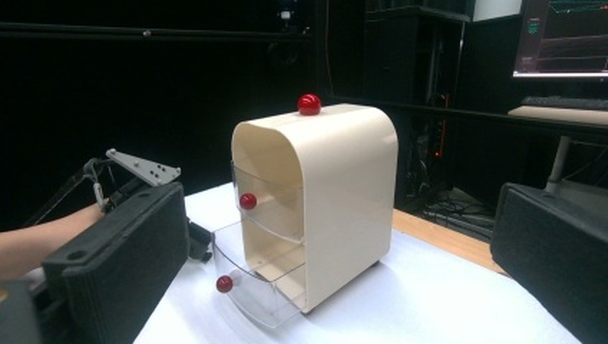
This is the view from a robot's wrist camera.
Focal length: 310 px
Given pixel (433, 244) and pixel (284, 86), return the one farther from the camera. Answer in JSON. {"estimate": "pixel (284, 86)"}
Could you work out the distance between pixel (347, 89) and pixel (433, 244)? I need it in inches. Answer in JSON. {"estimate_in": 55.8}
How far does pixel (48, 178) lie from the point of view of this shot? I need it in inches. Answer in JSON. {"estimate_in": 43.1}
